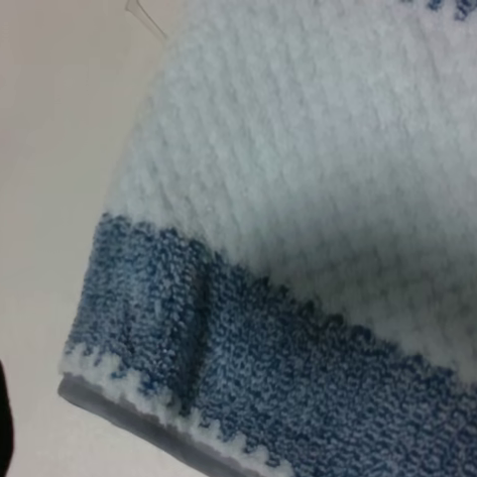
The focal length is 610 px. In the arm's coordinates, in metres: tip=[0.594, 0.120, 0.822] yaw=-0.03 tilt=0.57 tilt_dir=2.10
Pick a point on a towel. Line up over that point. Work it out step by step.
Towel: pixel (322, 343)
Spot straight below the gripper: (307, 362)
Offset right in the image ≈ 0.004 m
Offset up in the image ≈ 0.006 m
Image right, in the arm's axes = (cos(yaw), sin(yaw)) = (cos(-0.03), sin(-0.03)) = (1.000, -0.030)
Image up, in the arm's axes = (-sin(yaw), cos(yaw)) = (0.030, 1.000)
Move = offset right × image right + offset up × image up = 0.004 × (1.000, -0.030) + 0.006 × (0.030, 1.000) = (0.004, 0.006) m
New position = tip + move = (0.594, 0.120) + (0.004, 0.006) = (0.598, 0.126) m
Length of the move = √(0.004² + 0.006²) = 0.007 m
Lined up before the move (within 0.02 m)? 0.007 < 0.02, so yes
